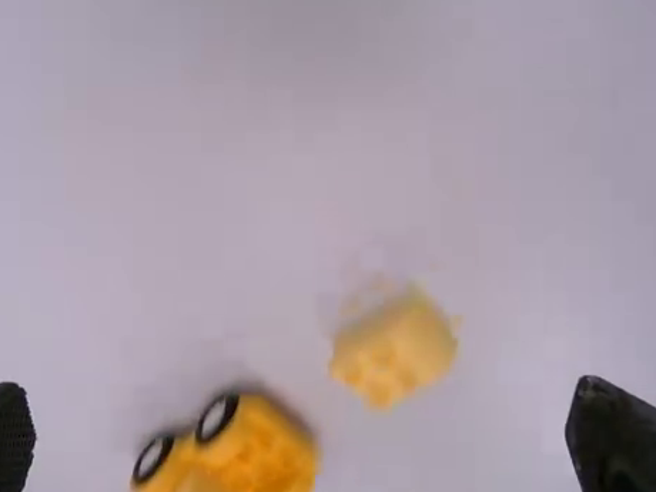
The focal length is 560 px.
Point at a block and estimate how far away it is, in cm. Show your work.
Pixel: (395, 348)
Opposite edges: (340, 382), (446, 320)
Size in the image = √((446 − 340)² + (382 − 320)²) = 123 px
Real size ≈ 5.4 cm
Depth = focal length × real size ÷ size in the image = 560 × 5.4 ÷ 123 = 24.6 cm
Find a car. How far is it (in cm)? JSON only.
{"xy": [251, 447], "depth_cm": 26.5}
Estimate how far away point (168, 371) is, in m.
0.278
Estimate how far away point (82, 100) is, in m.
0.219
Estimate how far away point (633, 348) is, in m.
0.248
